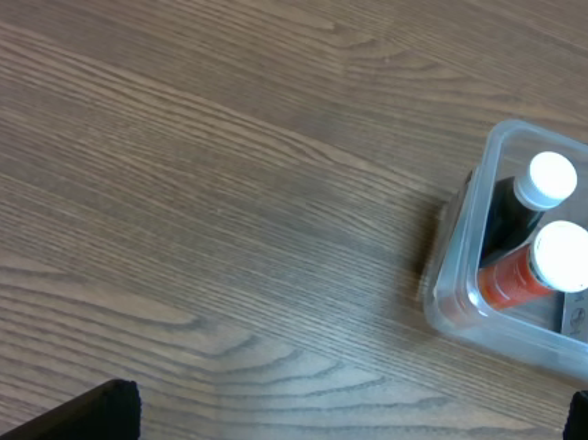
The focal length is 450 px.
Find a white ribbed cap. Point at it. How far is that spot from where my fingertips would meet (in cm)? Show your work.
Where the fingertips would meet: at (346, 407), depth ~ 9.5 cm
White ribbed cap: at (544, 187), depth ~ 24.9 cm
Forward = object depth - fingertip depth = 24.9 - 9.5 = 15.4 cm
Right of the fingertips ~ 10.9 cm
Down from the fingertips ~ -6.8 cm
Distance = sqrt(forward**2 + right**2 + down**2) = sqrt(15.4**2 + 10.9**2 + (-6.8)**2) = 20.1 cm
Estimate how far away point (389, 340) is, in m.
0.322
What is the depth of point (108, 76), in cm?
34.1
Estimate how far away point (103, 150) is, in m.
0.323
